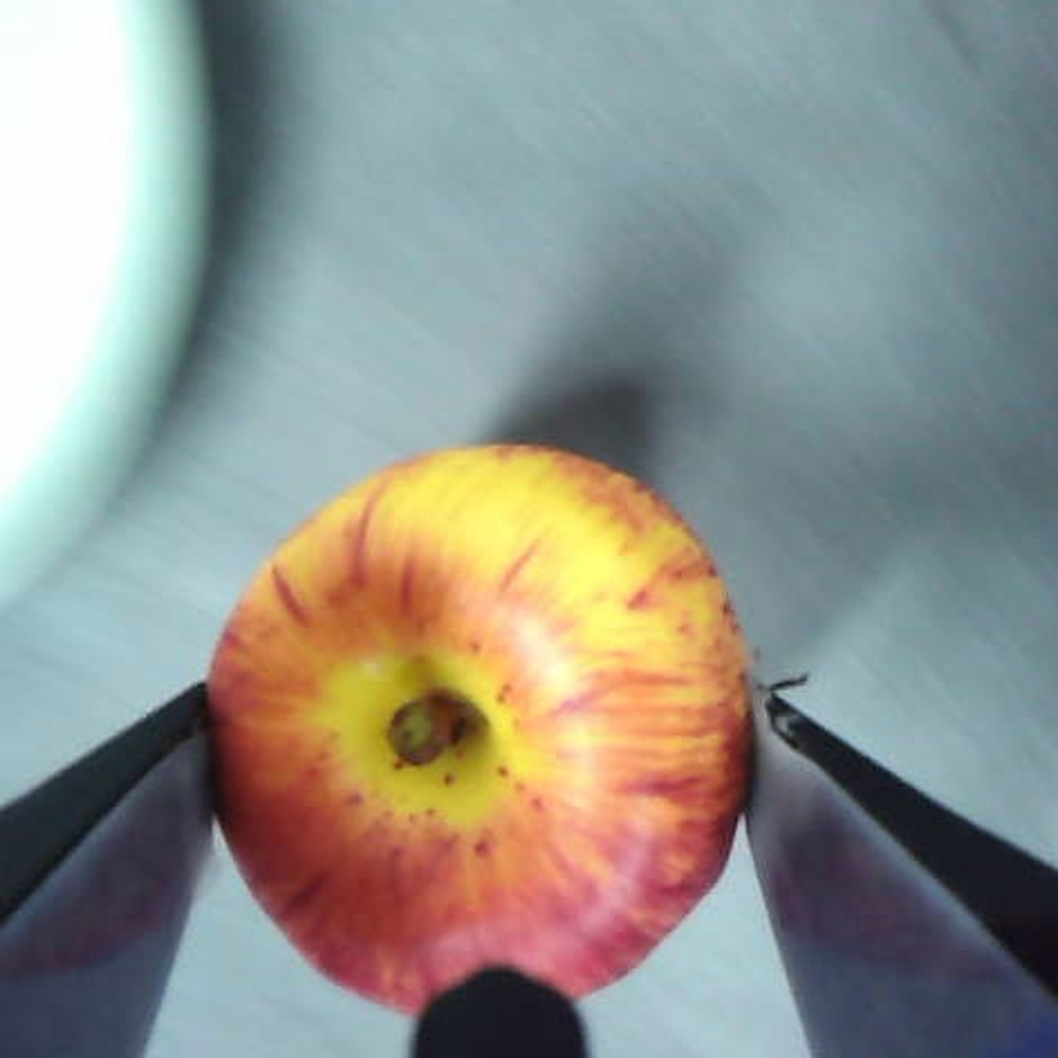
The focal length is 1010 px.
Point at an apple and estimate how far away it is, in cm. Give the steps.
Pixel: (478, 682)
Edges: (214, 746), (746, 708)
Apparent span = sqrt((746 - 214)**2 + (746 - 708)**2) = 533 px
Physical span ~ 6.2 cm
Depth = focal length * physical span / apparent span = 1010 * 6.2 / 533 = 11.7 cm
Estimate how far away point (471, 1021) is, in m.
0.065
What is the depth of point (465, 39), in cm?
18.2
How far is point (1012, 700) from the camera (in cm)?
18.0
